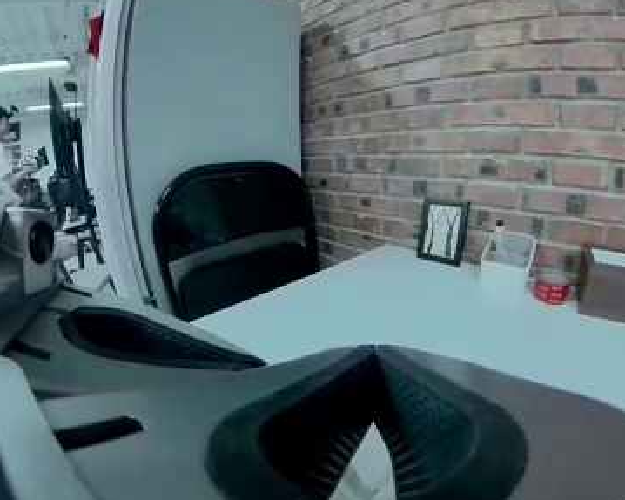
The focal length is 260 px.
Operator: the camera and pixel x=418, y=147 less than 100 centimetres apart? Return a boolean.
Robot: True
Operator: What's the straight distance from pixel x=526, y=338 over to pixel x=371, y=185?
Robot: 55.2 centimetres
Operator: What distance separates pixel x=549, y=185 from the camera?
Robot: The depth is 36.2 centimetres.
